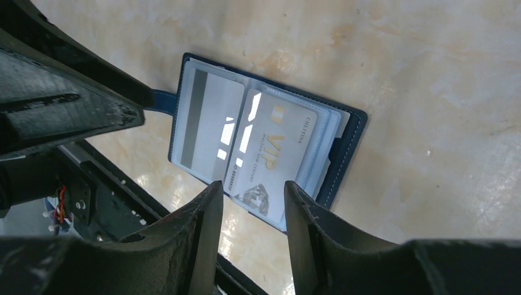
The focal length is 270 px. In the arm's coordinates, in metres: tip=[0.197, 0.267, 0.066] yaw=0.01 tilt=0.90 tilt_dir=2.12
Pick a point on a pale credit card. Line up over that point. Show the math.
Pale credit card: pixel (277, 122)
Spot straight below the gripper: (289, 171)
Error right in the picture ≈ -0.009 m
Error up in the picture ≈ 0.034 m
Picture right, in the arm's axes = (cos(yaw), sin(yaw)) = (cos(0.01), sin(0.01)) = (1.000, 0.010)
Picture up, in the arm's axes = (-sin(yaw), cos(yaw)) = (-0.010, 1.000)
Move = error right * picture right + error up * picture up = -0.009 * (1.000, 0.010) + 0.034 * (-0.010, 1.000) = (-0.009, 0.034) m
Target = tip + move = (0.197, 0.267) + (-0.009, 0.034) = (0.188, 0.301) m
Distance to move = sqrt((-0.009)^2 + 0.034^2) = 0.035 m
Lined up already (within 0.02 m)? 0.035 >= 0.02, so no
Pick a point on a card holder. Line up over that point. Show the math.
Card holder: pixel (290, 109)
Spot straight below the gripper: (289, 171)
Error right in the picture ≈ 0.001 m
Error up in the picture ≈ 0.044 m
Picture right, in the arm's axes = (cos(yaw), sin(yaw)) = (cos(0.01), sin(0.01)) = (1.000, 0.010)
Picture up, in the arm's axes = (-sin(yaw), cos(yaw)) = (-0.010, 1.000)
Move = error right * picture right + error up * picture up = 0.001 * (1.000, 0.010) + 0.044 * (-0.010, 1.000) = (0.001, 0.044) m
Target = tip + move = (0.197, 0.267) + (0.001, 0.044) = (0.198, 0.311) m
Distance to move = sqrt(0.001^2 + 0.044^2) = 0.044 m
Lined up already (within 0.02 m)? 0.044 >= 0.02, so no
